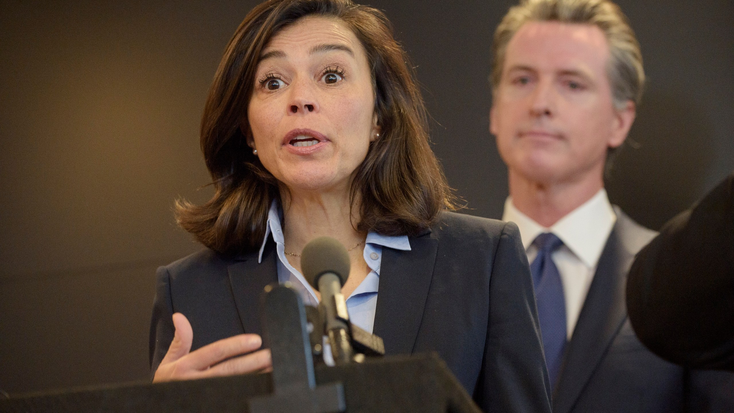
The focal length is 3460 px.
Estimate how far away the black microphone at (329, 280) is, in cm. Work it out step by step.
Opposite edges: (309, 242), (352, 361)
Real size across the view: about 11.9 cm
Apparent size = sqrt((352 - 309)^2 + (361 - 242)^2) = 127 px
Distance = focal length * real size / apparent size = 3460 * 11.9 / 127 = 324.2 cm
